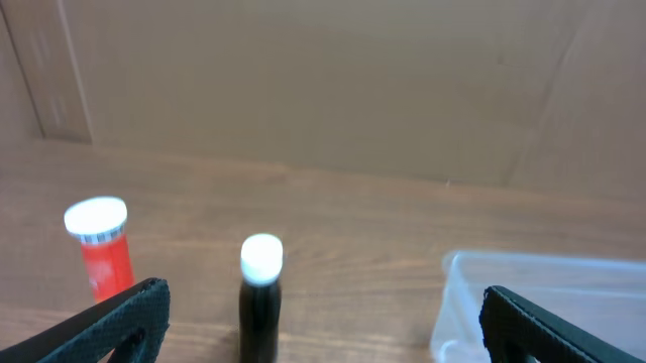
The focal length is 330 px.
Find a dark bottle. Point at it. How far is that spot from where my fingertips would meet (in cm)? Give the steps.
Where the fingertips would meet: at (321, 298), depth ≈ 9.5 cm
Dark bottle: at (260, 255), depth ≈ 23.2 cm
Forward = object depth - fingertip depth = 23.2 - 9.5 = 13.7 cm
Right of the fingertips ≈ -4.4 cm
Down from the fingertips ≈ 1.8 cm
Distance = √(forward² + right² + down²) = √(13.7² + (-4.4)² + 1.8²) = 14.5 cm
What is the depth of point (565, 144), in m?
0.60
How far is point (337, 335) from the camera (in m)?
0.31
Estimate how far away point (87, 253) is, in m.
0.21
